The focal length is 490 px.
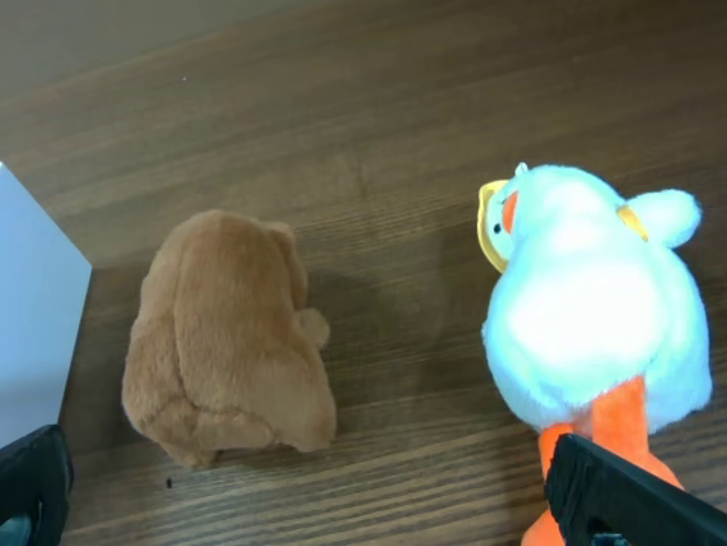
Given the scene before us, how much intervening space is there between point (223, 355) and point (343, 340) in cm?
9.1

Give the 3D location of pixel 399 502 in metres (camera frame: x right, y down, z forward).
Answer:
(0.014, 0.094, 0.203)

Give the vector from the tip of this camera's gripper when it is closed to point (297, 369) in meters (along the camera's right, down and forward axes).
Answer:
(-0.016, 0.002, 0.090)

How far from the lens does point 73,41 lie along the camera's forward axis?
1.641 ft

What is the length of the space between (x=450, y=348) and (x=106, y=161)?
0.332 meters

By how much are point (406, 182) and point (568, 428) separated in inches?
7.96

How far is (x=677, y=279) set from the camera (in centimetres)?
16.6

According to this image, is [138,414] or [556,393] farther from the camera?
[138,414]

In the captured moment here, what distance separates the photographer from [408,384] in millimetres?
236

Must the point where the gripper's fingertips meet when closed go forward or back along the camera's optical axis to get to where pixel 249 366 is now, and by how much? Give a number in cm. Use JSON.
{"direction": "forward", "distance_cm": 8.2}

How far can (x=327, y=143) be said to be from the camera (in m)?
0.367

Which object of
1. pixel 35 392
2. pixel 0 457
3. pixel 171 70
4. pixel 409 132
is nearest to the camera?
pixel 0 457

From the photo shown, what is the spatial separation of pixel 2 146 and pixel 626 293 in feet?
1.778

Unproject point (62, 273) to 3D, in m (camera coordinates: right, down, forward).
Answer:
(-0.179, 0.000, 0.276)

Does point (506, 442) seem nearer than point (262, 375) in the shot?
No

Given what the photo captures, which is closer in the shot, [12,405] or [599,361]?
[599,361]

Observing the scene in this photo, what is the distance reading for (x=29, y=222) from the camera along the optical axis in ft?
0.823

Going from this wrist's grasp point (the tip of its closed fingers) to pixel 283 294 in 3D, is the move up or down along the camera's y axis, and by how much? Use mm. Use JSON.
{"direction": "up", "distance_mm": 26}

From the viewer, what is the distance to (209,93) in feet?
1.463

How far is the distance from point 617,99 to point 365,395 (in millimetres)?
270

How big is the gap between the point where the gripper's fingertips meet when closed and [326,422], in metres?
0.102

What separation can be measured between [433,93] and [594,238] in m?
0.261

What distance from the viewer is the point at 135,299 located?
0.295 meters

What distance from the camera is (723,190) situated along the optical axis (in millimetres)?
285

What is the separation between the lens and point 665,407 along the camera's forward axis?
16.5 centimetres

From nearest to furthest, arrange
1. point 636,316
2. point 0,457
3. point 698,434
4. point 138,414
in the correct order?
point 0,457 → point 636,316 → point 138,414 → point 698,434

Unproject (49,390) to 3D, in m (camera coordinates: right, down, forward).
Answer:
(-0.164, 0.061, 0.241)
